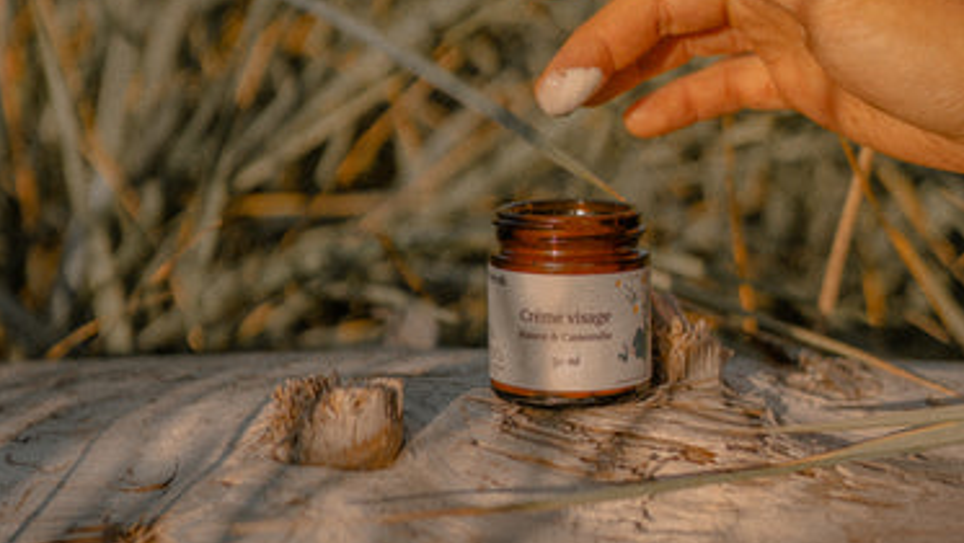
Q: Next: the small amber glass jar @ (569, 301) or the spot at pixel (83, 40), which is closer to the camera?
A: the small amber glass jar @ (569, 301)
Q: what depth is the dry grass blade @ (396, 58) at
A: around 20.6 inches
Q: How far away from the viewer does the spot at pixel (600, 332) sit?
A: around 18.6 inches
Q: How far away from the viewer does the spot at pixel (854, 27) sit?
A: around 16.9 inches
